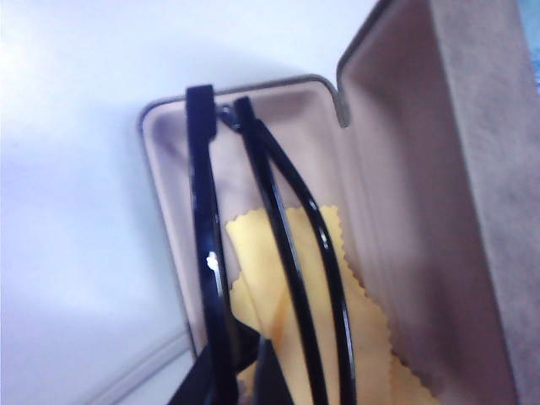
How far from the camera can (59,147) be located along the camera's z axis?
0.12 m

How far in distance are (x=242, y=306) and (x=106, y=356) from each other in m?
0.05

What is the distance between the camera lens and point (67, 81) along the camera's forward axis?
123 millimetres

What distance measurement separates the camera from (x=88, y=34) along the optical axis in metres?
0.12

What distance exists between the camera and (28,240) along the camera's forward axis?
119 mm

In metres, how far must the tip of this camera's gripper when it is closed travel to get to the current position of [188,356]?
0.05

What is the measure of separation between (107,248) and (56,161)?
0.03 m

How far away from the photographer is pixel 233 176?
0.431 feet

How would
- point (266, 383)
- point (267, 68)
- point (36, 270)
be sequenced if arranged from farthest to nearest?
point (267, 68)
point (36, 270)
point (266, 383)

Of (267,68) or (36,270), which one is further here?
(267,68)

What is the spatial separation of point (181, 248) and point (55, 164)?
48 mm

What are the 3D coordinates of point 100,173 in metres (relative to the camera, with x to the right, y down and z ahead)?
(-0.057, -0.009, 0.125)

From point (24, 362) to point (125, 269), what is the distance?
0.04 meters

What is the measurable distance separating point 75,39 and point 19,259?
7.1 cm

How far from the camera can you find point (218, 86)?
13.7cm

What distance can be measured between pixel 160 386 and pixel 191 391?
0.06m

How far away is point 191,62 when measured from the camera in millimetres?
134

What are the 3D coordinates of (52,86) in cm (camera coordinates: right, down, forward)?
(-7.0, -3.6, 12.1)

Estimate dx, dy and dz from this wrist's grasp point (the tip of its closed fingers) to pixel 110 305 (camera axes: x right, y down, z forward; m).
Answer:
(-0.045, -0.003, 0.030)

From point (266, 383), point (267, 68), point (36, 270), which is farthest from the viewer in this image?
point (267, 68)

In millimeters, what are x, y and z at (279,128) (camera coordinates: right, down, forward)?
(2, -25, 134)

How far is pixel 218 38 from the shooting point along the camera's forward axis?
137 millimetres

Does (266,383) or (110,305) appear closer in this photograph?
(266,383)

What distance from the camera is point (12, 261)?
0.385 feet
